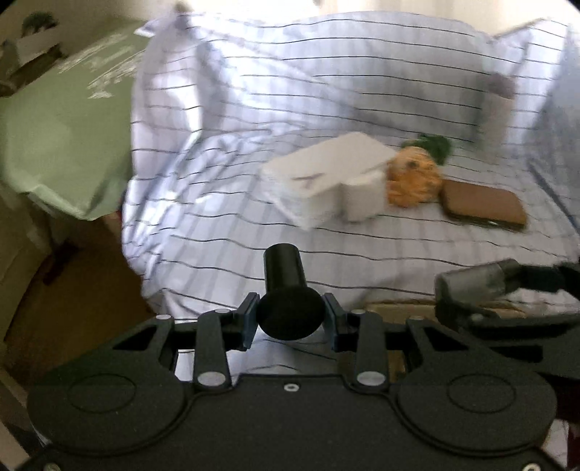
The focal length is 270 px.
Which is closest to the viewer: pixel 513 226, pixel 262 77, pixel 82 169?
pixel 82 169

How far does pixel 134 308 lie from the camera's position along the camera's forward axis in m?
0.96

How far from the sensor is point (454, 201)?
32.7cm

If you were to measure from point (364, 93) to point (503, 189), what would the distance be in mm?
318

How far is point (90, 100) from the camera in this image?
25.7 centimetres

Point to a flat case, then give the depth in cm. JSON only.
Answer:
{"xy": [484, 210], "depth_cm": 31.0}

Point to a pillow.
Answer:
(62, 138)

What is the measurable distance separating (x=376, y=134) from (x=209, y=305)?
44.0 cm

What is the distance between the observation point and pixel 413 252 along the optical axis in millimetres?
288

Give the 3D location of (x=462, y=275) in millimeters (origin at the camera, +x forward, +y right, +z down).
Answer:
(152, 112, 25)

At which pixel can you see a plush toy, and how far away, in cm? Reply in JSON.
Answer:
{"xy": [415, 179], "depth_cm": 32.8}

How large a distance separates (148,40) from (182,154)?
27.0cm

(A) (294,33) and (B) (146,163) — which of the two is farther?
(A) (294,33)

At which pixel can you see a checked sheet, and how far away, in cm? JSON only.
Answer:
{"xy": [225, 232], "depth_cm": 33.2}

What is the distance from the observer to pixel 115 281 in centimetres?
104.7

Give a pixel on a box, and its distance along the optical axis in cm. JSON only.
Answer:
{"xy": [323, 178], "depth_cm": 31.2}

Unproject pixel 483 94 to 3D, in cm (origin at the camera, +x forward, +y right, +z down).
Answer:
(39.4, 39.1, -29.3)

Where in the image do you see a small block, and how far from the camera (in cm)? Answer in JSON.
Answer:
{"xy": [363, 196], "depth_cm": 30.6}

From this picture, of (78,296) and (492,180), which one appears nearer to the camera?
(492,180)

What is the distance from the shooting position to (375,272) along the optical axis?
275 mm

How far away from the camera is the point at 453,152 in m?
0.45

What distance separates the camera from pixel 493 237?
0.29 metres

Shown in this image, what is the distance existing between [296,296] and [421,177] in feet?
0.93
